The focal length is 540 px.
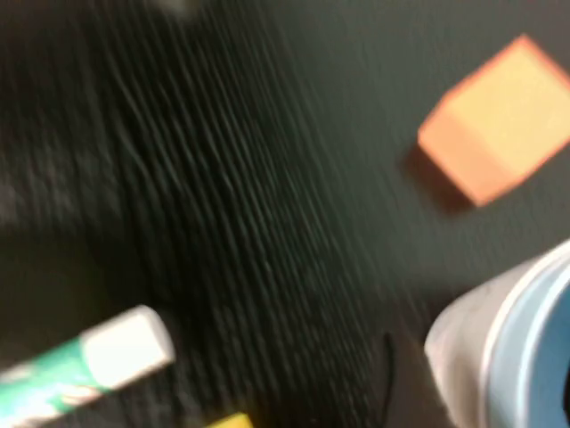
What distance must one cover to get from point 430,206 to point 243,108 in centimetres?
8.9

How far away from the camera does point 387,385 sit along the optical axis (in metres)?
0.210

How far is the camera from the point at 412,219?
22.2cm

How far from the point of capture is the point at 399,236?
0.221 meters

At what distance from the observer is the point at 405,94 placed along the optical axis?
9.12 inches

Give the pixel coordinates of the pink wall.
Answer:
[465, 342]

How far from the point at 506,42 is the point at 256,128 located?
0.381 feet

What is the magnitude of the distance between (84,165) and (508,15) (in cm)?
19.6

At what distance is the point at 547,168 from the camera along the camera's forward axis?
0.228 m

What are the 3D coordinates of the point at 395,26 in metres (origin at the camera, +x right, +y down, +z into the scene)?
(0.052, -0.086, 0.239)

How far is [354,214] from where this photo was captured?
8.76 inches

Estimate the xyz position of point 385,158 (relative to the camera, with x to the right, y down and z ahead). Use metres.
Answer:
(0.045, -0.026, 0.227)

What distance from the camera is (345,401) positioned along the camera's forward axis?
0.209 metres

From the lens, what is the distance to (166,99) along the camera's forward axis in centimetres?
23.2

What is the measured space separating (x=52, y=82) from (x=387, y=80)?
0.144 m
